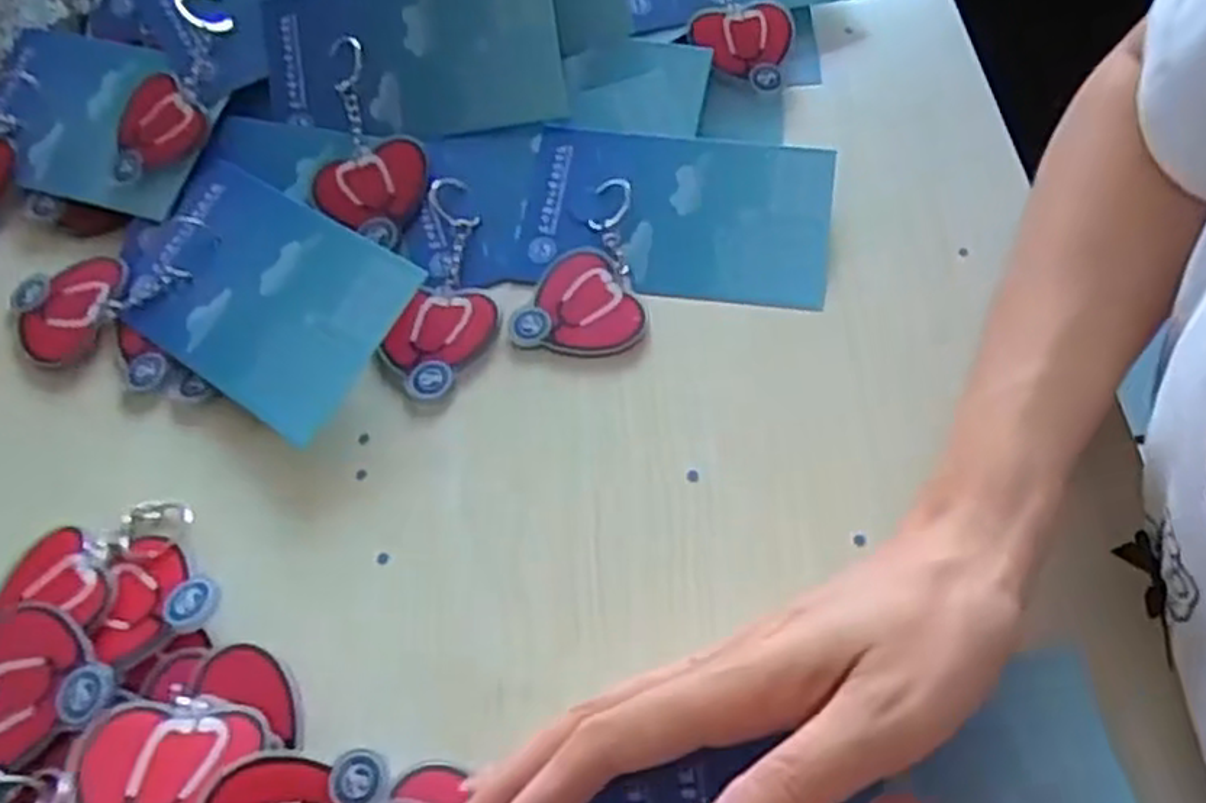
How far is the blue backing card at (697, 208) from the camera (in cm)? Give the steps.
Endpoints: (527, 206), (831, 233)
Actual size ≈ 13.6 cm
Size in pixels = √((831 - 527)² + (233 - 206)²) = 305 px
Focal length ≈ 950 px
Depth = focal length × actual size / size in pixels = 950 × 13.6 / 305 = 42.4 cm
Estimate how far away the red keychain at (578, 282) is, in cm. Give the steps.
Endpoints: (626, 183), (514, 347)
Actual size ≈ 8.6 cm
Size in pixels = √((626 - 514)² + (347 - 183)²) = 199 px
Depth = focal length × actual size / size in pixels = 950 × 8.6 / 199 = 41.1 cm
